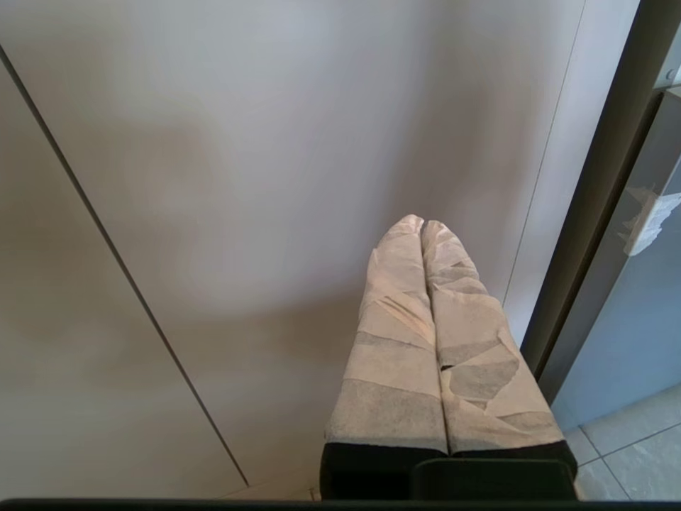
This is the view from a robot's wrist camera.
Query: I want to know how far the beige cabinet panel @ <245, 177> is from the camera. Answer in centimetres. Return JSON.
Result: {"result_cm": 39.6}
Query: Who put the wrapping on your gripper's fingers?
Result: I can't tell from the photo who wrapped them.
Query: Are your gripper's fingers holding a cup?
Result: No, they're empty.
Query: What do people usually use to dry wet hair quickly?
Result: A hair dryer.
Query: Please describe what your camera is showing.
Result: My two gripper fingers, wrapped in pale, worn tape, point toward a smooth, light-coloured panel with thin dark seams. On the right there is a dark vertical edge and a grey surface with a torn white patch on it. A bit of light tiled floor shows in the lower right corner.
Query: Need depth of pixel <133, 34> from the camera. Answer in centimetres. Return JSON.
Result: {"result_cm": 30.1}
